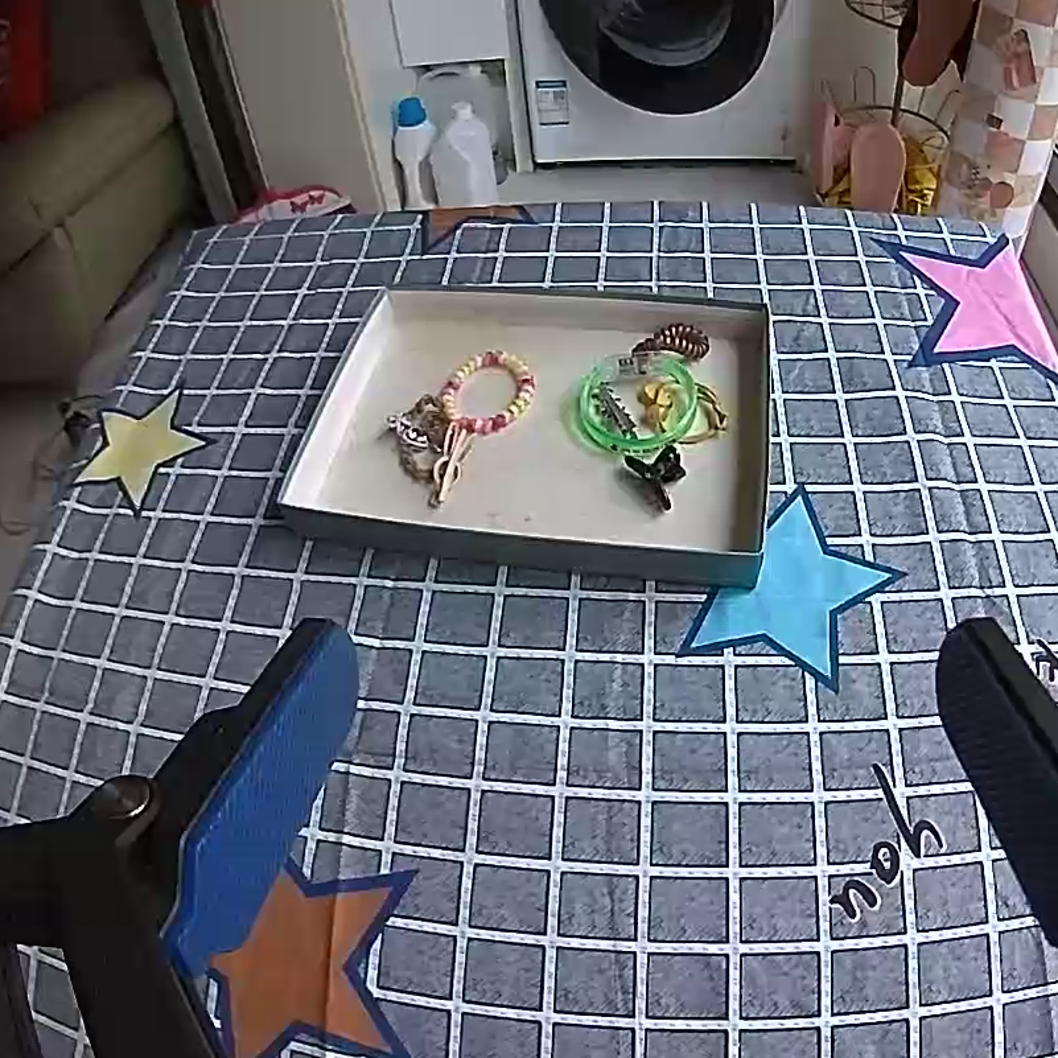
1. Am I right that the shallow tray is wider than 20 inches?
No.
